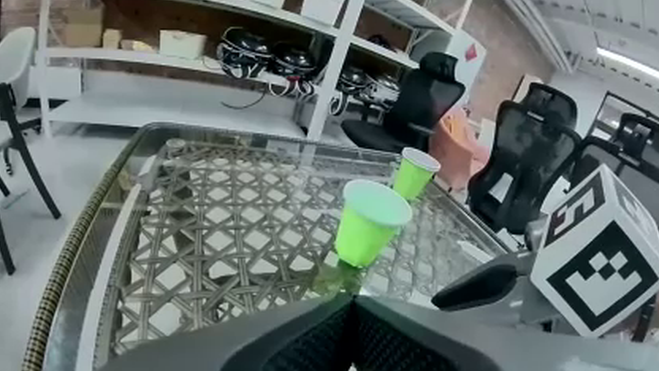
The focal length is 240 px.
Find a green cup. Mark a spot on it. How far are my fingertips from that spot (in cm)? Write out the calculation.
Where the fingertips would meet: at (363, 289), depth ≈ 11.0 cm
Green cup: at (373, 233), depth ≈ 22.3 cm
Ahead = object depth − fingertip depth = 22.3 − 11.0 = 11.3 cm
Right of the fingertips ≈ 1.7 cm
Down from the fingertips ≈ -0.2 cm
Straight-line distance = √(ahead² + right² + down²) = √(11.3² + 1.7² + (-0.2)²) = 11.4 cm
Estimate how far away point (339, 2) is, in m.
1.322
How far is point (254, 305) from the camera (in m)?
0.190
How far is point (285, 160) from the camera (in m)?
0.440
